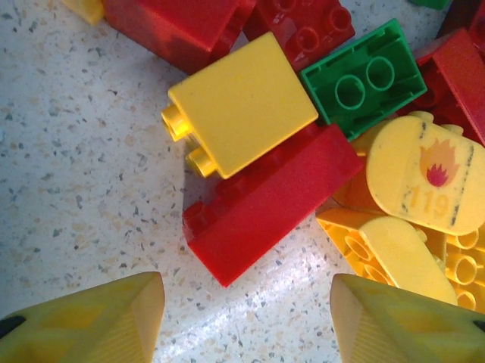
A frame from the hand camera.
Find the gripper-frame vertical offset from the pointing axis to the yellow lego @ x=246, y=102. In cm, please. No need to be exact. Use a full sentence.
In the gripper's frame, the vertical correction needed to align with the yellow lego @ x=246, y=102 is 5 cm up.
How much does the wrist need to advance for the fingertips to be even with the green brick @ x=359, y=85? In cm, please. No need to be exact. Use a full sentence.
The along-axis distance from the fingertips to the green brick @ x=359, y=85 works out to 5 cm.
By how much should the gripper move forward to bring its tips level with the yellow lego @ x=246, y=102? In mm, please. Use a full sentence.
The remaining forward travel before the fingers are even with the yellow lego @ x=246, y=102 is 24 mm.
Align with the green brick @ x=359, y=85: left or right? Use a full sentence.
The lateral correction needed for the green brick @ x=359, y=85 is to the right.
